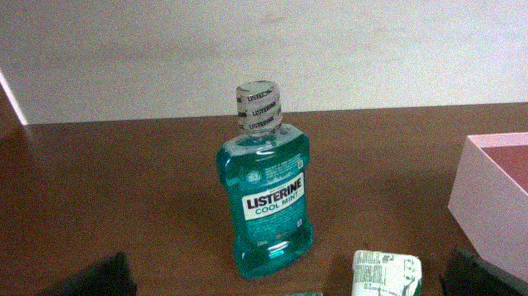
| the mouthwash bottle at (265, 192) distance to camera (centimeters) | 25.1 |
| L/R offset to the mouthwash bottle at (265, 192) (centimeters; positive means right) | -1.9 |
